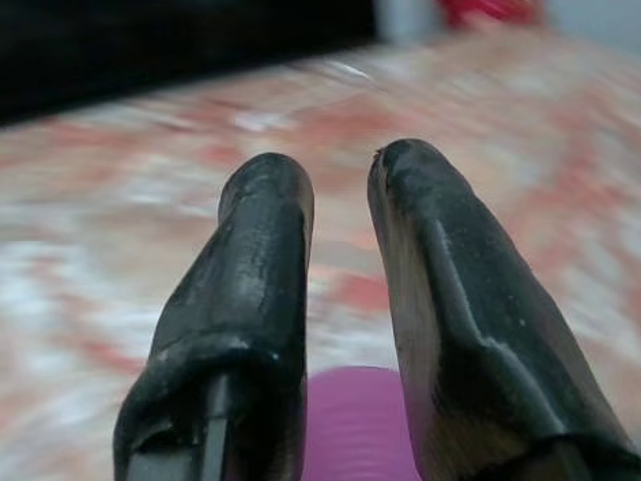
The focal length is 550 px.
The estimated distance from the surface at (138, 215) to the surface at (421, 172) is forty-two centimetres.
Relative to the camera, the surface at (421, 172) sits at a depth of eight centimetres.
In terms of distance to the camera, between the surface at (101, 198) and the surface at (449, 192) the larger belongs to the surface at (101, 198).
